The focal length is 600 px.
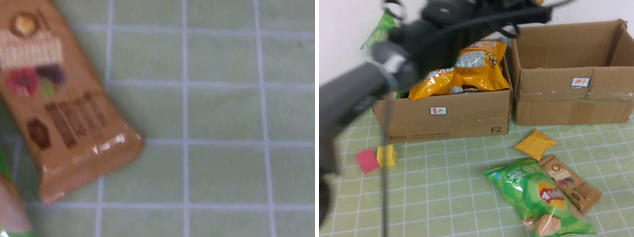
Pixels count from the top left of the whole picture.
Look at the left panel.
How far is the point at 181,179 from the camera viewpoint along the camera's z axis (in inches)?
13.42

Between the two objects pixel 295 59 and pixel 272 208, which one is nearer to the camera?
pixel 272 208

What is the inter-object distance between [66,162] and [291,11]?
7.23 inches

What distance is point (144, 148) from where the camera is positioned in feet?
1.147

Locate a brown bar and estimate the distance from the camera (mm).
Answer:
(44, 89), 347 mm

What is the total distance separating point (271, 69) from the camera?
37.9cm

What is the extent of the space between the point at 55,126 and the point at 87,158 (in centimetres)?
2.5

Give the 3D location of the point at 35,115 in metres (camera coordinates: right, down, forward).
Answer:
(-0.067, -0.002, 0.338)

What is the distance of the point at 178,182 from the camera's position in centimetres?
34.0

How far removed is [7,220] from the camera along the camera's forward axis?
0.964 feet

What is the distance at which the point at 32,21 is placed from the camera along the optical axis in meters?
0.371

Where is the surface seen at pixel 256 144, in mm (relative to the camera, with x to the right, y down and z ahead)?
(58, 15, 353)

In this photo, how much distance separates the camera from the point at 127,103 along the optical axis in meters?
0.364

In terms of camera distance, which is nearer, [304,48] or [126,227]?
[126,227]

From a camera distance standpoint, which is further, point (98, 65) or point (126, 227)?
point (98, 65)

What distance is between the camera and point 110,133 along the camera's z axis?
335 millimetres

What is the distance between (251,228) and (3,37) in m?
0.182

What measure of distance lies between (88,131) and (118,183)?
0.110 feet
